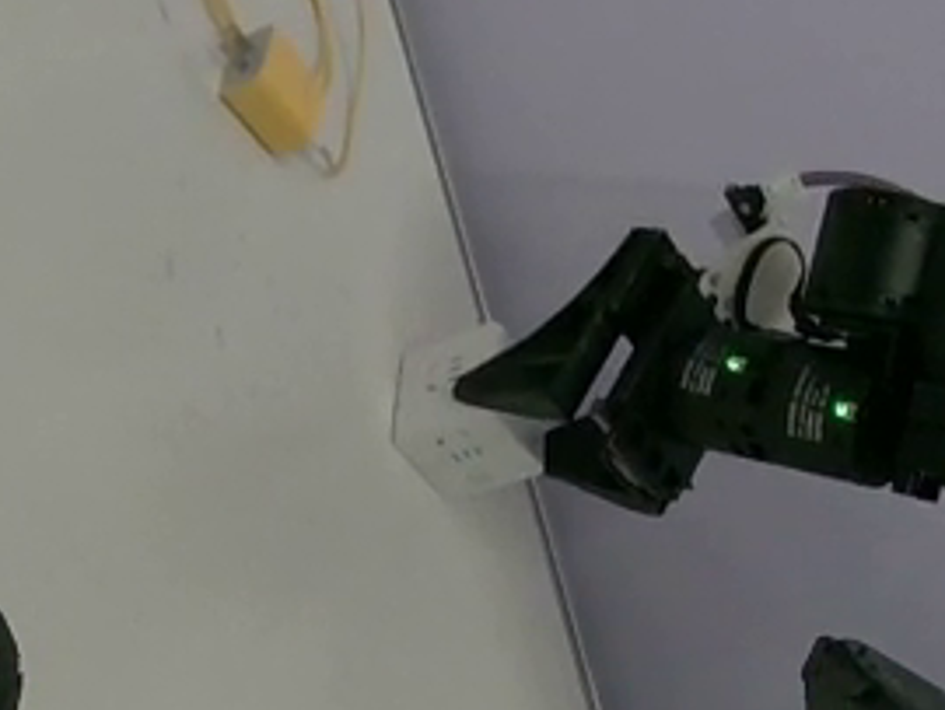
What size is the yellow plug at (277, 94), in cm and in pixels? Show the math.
Actual size ≈ 5.4 cm
Opposite edges: (236, 47), (314, 137)
Size in the image = √((314 - 236)² + (137 - 47)²) = 119 px
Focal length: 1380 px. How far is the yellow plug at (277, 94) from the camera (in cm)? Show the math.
Distance = focal length · actual size / size in the image = 1380 · 5.4 / 119 = 62.6 cm
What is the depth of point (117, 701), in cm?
48.0
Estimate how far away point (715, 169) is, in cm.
83.7
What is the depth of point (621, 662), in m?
0.899
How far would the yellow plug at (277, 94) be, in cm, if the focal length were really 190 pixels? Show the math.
Distance = focal length · actual size / size in the image = 190 · 5.4 / 119 = 8.6 cm
